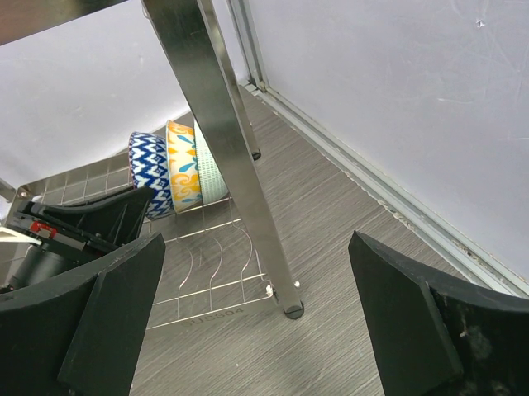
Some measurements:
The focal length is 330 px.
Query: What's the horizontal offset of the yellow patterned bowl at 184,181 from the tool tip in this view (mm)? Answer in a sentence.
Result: Laterally, the yellow patterned bowl at 184,181 lies away from the gripper tips by 86 millimetres left.
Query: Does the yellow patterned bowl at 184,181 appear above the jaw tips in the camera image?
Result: Yes.
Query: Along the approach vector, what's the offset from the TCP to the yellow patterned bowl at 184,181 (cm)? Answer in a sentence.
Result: Projected onto the approach axis, the distance from the fingertips to the yellow patterned bowl at 184,181 comes to 18 centimetres.
